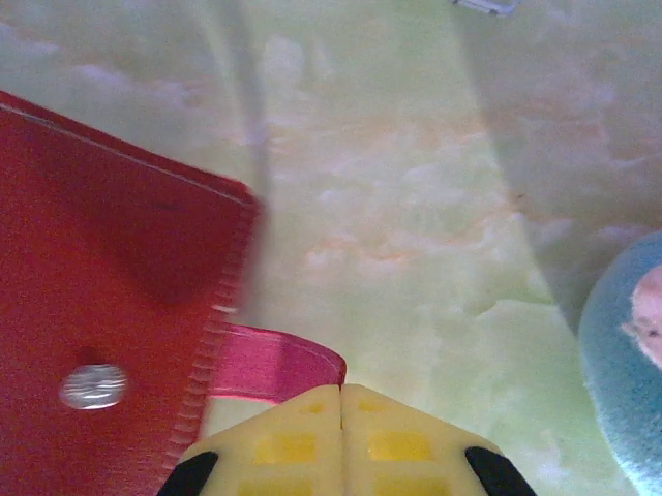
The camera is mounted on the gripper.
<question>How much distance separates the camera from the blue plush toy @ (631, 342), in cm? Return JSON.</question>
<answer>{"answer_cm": 8.9}</answer>
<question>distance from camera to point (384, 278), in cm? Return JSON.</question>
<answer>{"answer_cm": 12.9}</answer>
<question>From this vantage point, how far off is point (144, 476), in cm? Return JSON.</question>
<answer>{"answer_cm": 12.1}</answer>
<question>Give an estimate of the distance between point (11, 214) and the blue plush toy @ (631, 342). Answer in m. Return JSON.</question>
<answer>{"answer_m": 0.172}</answer>
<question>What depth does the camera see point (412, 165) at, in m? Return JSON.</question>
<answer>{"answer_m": 0.131}</answer>
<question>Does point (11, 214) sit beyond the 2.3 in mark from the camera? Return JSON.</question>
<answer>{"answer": true}</answer>
